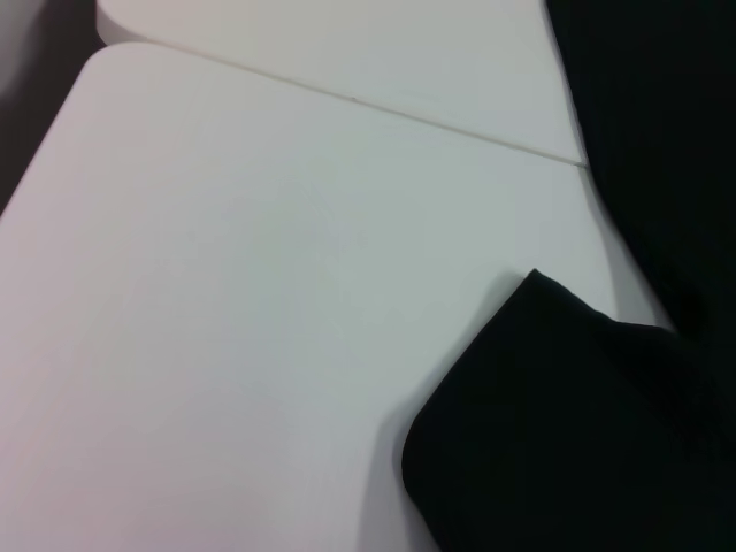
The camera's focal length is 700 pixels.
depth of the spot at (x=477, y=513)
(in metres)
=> roughly 0.234 metres
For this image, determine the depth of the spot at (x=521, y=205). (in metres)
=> roughly 0.339 metres
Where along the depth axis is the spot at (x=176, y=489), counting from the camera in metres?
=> roughly 0.211 metres
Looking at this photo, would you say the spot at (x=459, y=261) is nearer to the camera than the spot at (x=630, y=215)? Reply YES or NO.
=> YES
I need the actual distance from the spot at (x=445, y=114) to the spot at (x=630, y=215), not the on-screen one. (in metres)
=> roughly 0.106 metres
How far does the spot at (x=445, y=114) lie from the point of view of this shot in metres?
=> roughly 0.365 metres
